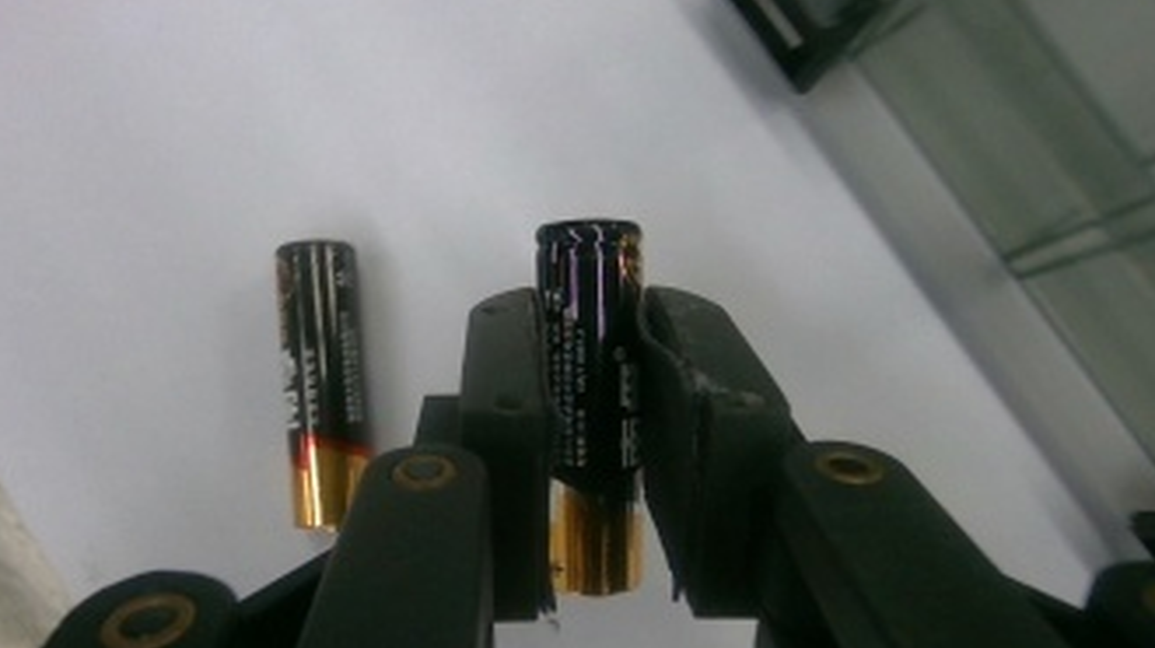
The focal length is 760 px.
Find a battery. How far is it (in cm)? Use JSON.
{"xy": [316, 274], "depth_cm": 12.9}
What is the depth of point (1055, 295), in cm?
12.5
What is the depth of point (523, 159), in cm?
14.0
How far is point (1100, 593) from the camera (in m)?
0.061
